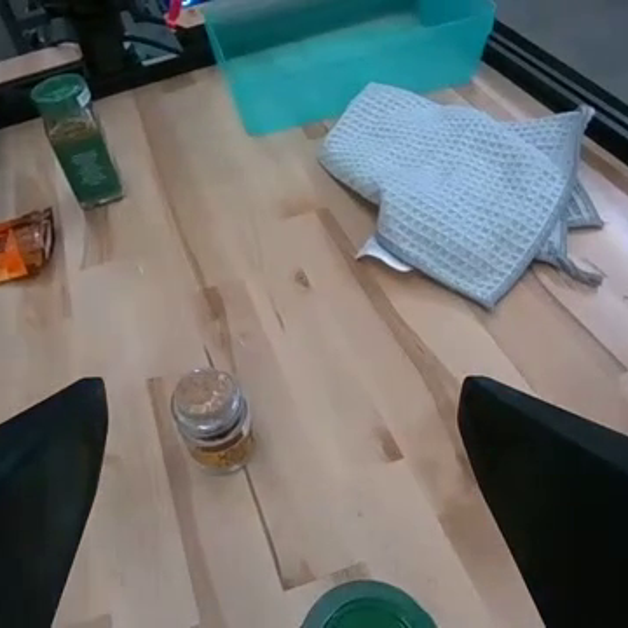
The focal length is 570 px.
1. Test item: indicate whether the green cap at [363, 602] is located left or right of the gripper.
right
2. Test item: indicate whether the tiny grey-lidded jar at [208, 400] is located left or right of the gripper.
left
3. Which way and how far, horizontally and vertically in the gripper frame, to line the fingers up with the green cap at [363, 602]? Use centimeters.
2.7 to the right; 9.3 down
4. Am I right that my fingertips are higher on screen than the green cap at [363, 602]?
Yes.
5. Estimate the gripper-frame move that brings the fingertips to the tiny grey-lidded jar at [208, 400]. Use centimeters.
3.0 to the left; 9.2 down; 16.4 forward
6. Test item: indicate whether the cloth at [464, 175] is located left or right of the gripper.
right
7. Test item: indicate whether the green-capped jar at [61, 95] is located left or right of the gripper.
left
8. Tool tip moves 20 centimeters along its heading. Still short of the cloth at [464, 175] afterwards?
Yes.
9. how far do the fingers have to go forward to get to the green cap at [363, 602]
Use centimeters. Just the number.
3.8
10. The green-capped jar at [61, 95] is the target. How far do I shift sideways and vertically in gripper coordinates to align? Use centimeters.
15.6 to the left; 5.9 up
